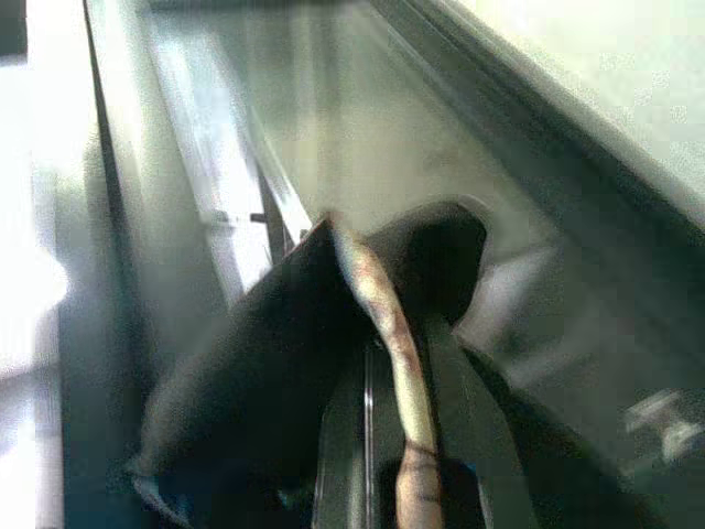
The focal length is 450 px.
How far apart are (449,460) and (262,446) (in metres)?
0.045

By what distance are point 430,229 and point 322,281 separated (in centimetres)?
3.1

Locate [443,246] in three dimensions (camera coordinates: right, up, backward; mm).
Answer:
(22, 3, -109)

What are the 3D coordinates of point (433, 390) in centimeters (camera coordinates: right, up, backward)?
(1.3, -2.0, -6.9)

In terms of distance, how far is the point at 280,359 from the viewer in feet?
0.299

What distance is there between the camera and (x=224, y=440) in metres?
0.089

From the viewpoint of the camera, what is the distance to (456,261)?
113mm

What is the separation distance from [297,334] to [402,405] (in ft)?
0.102

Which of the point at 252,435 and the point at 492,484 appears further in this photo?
the point at 252,435

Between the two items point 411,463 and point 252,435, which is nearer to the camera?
point 411,463

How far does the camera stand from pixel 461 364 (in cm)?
7.5

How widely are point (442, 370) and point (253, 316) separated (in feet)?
0.132

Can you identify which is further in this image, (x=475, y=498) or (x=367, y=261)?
(x=367, y=261)

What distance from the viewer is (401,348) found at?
0.073m

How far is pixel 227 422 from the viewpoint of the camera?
8.9 cm

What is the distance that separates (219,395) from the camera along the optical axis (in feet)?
0.294

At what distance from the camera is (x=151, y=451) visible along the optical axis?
86 mm

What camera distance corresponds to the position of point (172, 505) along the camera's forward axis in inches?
3.36

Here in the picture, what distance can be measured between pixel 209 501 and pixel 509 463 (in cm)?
6.1

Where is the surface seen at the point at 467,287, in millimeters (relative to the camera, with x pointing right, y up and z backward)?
(30, -7, -118)
